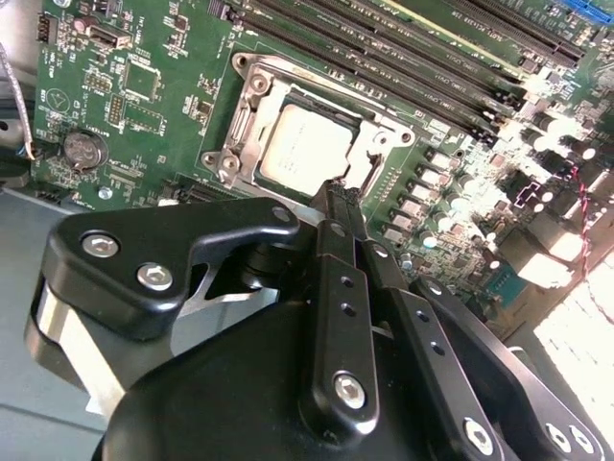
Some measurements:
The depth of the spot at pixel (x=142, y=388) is 58 mm.
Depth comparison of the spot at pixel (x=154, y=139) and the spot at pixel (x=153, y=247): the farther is the spot at pixel (x=154, y=139).
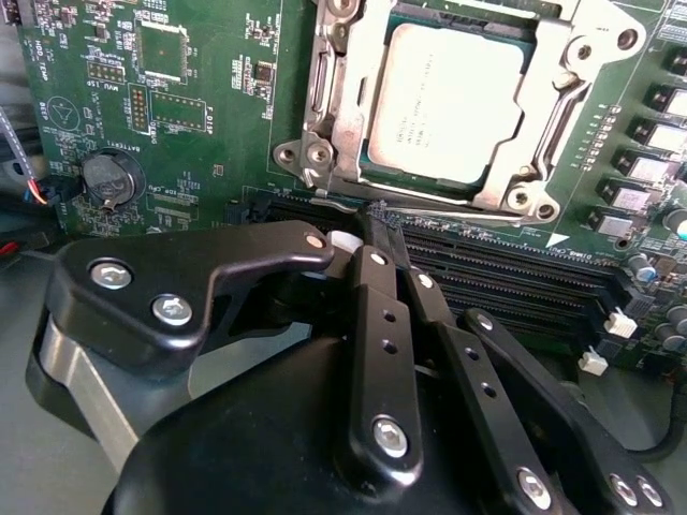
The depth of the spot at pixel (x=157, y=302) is 73 mm.
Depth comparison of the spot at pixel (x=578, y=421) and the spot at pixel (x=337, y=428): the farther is the spot at pixel (x=578, y=421).
